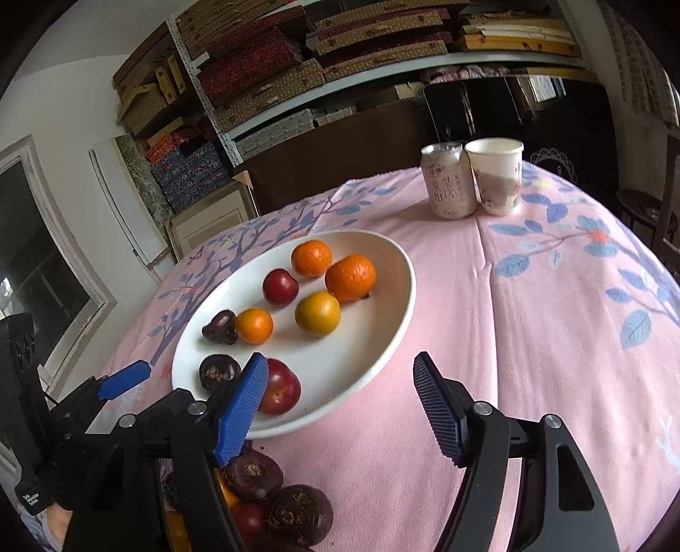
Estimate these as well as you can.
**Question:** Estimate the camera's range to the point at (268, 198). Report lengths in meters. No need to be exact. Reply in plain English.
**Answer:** Looking through the camera, the point at (268, 198) is about 1.17 m away.

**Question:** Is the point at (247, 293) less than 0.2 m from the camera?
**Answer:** Nope.

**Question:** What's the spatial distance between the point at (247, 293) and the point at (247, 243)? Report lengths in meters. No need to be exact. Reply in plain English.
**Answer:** The estimated distance from the point at (247, 243) to the point at (247, 293) is 0.22 m.

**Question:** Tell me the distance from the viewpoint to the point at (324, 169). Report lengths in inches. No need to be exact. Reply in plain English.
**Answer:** The point at (324, 169) sits 42 in from the camera.

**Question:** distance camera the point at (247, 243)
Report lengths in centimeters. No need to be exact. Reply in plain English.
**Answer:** The camera sees the point at (247, 243) at a depth of 50 cm.

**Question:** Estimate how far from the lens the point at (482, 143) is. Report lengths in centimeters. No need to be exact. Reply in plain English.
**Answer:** The point at (482, 143) sits 26 cm from the camera.

